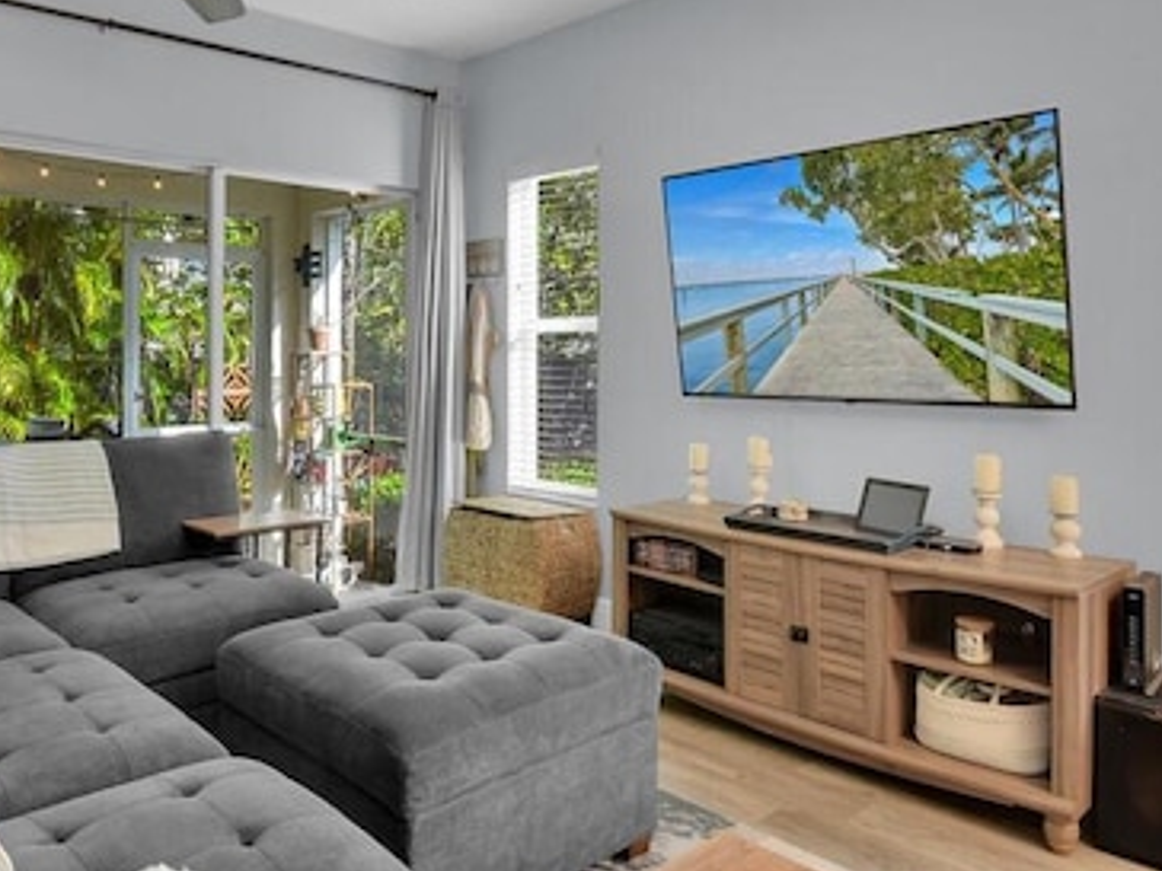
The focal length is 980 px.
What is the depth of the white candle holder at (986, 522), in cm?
278.9
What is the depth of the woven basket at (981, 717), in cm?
257.0
